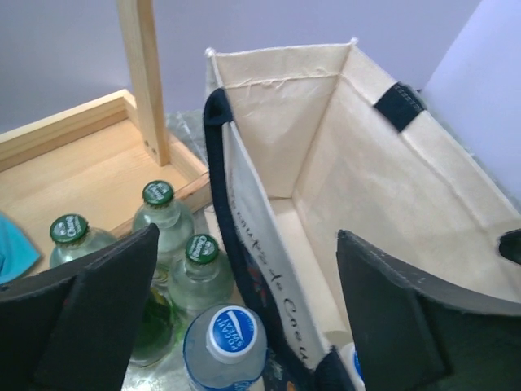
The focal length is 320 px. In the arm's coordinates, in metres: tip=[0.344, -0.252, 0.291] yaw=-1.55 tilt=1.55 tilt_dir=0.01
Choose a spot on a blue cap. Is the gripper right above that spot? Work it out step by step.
Blue cap: at (232, 333)
Spot straight below the gripper: (210, 358)
Gap right in the image ≈ 0.003 m
Gap up in the image ≈ -0.026 m, after correcting for the viewing angle (in raw pixels, the point is above the landing spot)
Image right, in the arm's axes = (cos(yaw), sin(yaw)) = (cos(-1.55), sin(-1.55)) = (0.021, -1.000)
Image up, in the arm's axes = (-sin(yaw), cos(yaw)) = (1.000, 0.021)
Move = gap right · image right + gap up · image up = 0.003 · (0.021, -1.000) + (-0.026) · (1.000, 0.021) = (-0.026, -0.004) m
Goal = tip + move = (0.344, -0.252) + (-0.026, -0.004) = (0.318, -0.256) m
Length of the move = √((-0.026)² + (-0.004)²) = 0.026 m
Lined up (within 0.02 m)? 0.026 ≥ 0.02, so no
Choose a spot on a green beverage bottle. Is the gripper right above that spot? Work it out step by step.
Green beverage bottle: at (161, 209)
Spot straight below the gripper: (210, 358)
Gap right in the image ≈ -0.061 m
Gap up in the image ≈ 0.086 m
Image right, in the arm's axes = (cos(yaw), sin(yaw)) = (cos(-1.55), sin(-1.55)) = (0.021, -1.000)
Image up, in the arm's axes = (-sin(yaw), cos(yaw)) = (1.000, 0.021)
Move = gap right · image right + gap up · image up = -0.061 · (0.021, -1.000) + 0.086 · (1.000, 0.021) = (0.085, 0.063) m
Goal = tip + move = (0.344, -0.252) + (0.085, 0.063) = (0.429, -0.189) m
Length of the move = √(0.085² + 0.063²) = 0.106 m
Lined up (within 0.02 m)? 0.106 ≥ 0.02, so no
